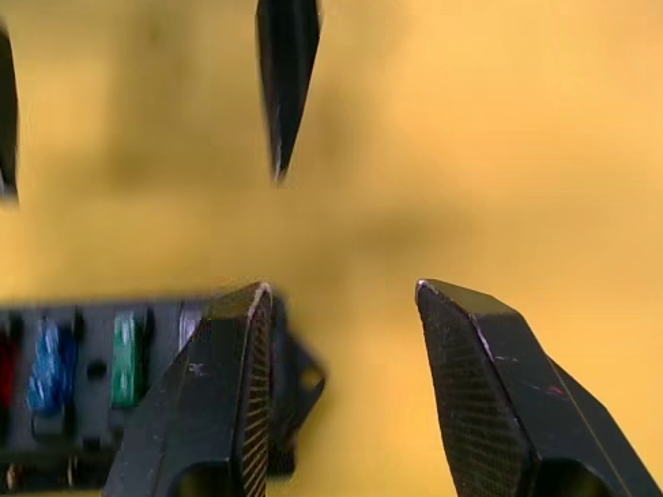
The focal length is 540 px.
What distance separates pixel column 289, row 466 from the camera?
12.1 centimeters

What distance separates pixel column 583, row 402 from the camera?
6.6 centimeters

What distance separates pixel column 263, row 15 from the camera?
14.0 centimeters

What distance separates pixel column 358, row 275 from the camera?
16.2 centimeters

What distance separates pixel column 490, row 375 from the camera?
6.9 centimeters

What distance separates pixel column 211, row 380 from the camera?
6.7 centimeters

